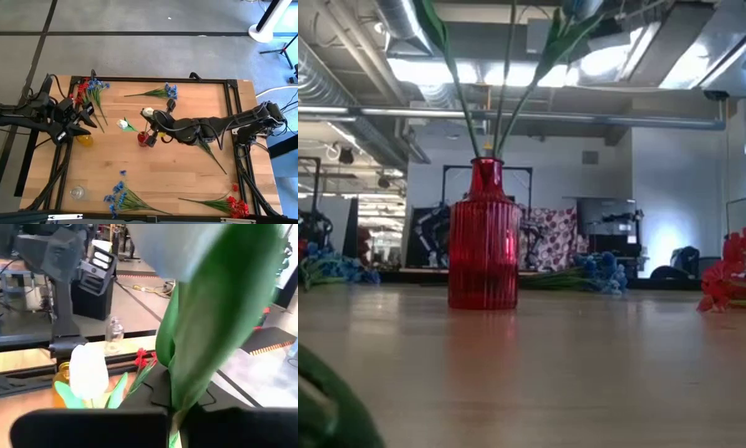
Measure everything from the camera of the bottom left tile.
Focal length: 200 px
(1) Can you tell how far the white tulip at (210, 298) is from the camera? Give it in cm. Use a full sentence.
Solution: The distance from the camera to the white tulip at (210, 298) is 5.7cm.
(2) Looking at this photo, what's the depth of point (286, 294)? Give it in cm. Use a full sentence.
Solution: The range from the camera to point (286, 294) is 474.0cm.
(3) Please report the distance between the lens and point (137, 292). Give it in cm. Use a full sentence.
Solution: Looking through the camera, point (137, 292) is about 401.0cm away.
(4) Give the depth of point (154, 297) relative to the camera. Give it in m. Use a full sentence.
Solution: From where the picture was taken, point (154, 297) is about 3.973m away.
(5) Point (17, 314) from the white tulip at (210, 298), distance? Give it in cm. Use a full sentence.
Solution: The 3D distance between point (17, 314) and the white tulip at (210, 298) comes to 252.9cm.
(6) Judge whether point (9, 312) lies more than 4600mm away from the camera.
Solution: No
